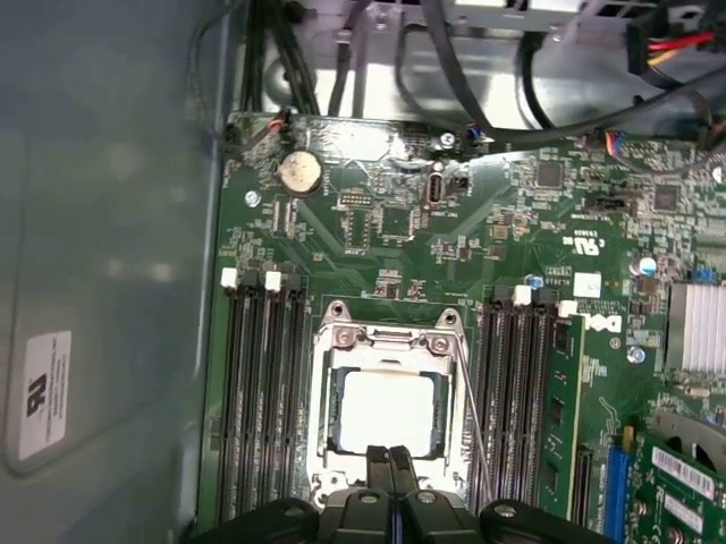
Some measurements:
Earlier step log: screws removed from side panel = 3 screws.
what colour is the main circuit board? Green
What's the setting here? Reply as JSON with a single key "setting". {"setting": "inside an open computer case with a motherboard"}
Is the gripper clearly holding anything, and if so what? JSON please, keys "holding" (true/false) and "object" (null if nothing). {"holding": false, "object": null}
what depth is point (47, 469) at
In millimeters, please. A rough figure will do. 117 millimetres
How far away does the spot at (475, 421) sit from the point where this was shot, in millimeters? A rough figure will do. 218 millimetres
Tell me how far it is between the spot at (391, 337) and the spot at (475, 421). In millimeters, please. A rough figure will do. 58 millimetres
Give the depth of the spot at (391, 337) relative to the camera. In millimeters, please. A rough figure will do. 216 millimetres
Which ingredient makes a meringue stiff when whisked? Egg whites
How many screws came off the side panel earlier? 3 screws were removed from the side panel.
